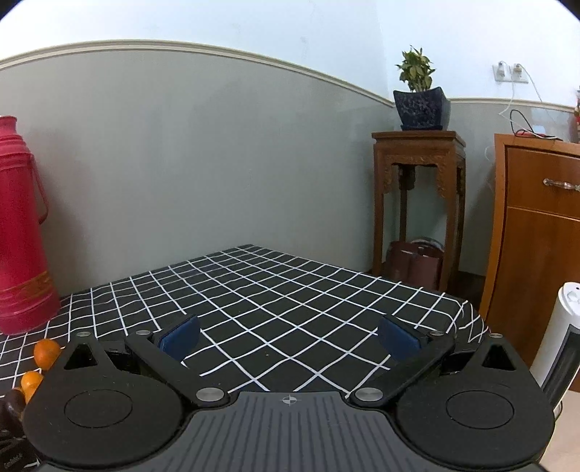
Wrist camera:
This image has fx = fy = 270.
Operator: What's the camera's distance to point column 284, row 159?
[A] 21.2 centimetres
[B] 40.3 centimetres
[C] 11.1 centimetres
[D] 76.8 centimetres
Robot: D
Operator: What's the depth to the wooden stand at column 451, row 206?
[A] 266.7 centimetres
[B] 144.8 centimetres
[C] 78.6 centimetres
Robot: C
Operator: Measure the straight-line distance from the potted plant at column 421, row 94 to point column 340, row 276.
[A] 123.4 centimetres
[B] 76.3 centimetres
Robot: B
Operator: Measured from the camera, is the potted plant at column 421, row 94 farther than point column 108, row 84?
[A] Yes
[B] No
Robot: A
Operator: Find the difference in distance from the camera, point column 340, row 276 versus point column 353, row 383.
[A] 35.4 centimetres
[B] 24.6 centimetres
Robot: B
